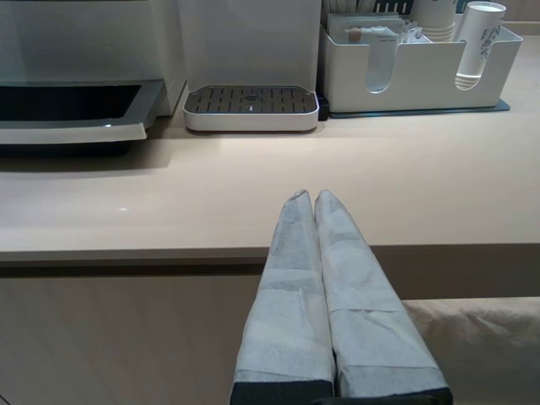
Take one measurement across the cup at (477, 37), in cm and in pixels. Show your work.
Real size ≈ 5.3 cm
Opposite edges: (457, 30), (493, 44)
Apparent size = √((493 - 457)² + (44 - 30)²) = 39 px
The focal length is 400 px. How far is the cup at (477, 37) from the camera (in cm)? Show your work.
Distance from the camera = focal length × real size / apparent size = 400 × 5.3 / 39 = 54.4 cm
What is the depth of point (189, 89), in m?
0.592
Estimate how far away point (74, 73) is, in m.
0.530
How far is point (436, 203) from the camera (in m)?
0.450
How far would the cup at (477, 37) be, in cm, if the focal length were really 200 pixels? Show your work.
Distance from the camera = focal length × real size / apparent size = 200 × 5.3 / 39 = 27.2 cm
